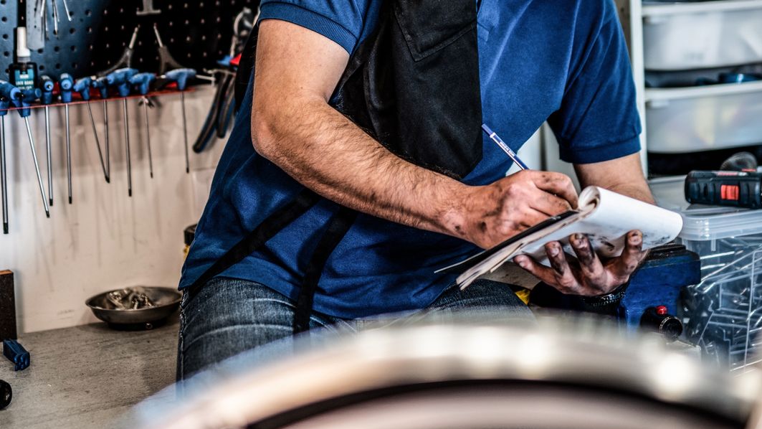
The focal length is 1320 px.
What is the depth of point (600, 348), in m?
0.971
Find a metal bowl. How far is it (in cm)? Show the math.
Position in the image: (137, 316)
Endpoints: (93, 314), (178, 304)
Size in the image = √((178 − 93)² + (314 − 304)²) = 86 px
Physical size ≈ 13.6 cm
Depth = focal length × physical size ÷ size in the image = 1320 × 13.6 ÷ 86 = 208.7 cm
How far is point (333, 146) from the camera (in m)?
1.550
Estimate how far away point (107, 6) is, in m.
2.124
